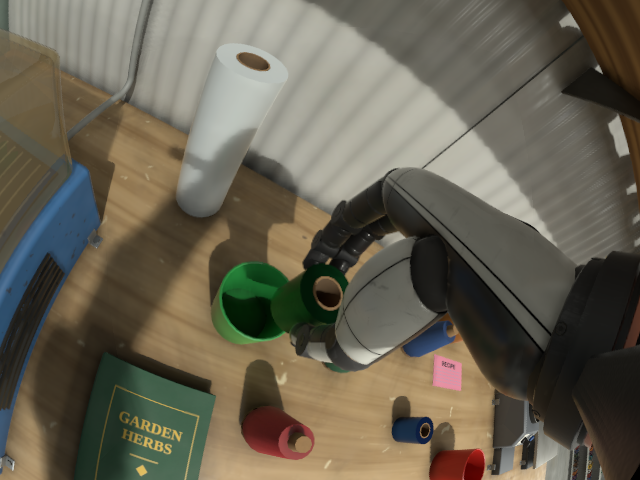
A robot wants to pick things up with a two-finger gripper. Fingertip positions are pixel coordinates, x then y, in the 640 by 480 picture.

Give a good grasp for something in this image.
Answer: [[409, 448], [414, 411]]

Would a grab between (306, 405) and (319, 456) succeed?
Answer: No

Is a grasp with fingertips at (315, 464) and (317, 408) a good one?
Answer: No

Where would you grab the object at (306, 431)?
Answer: [[283, 409], [291, 466]]

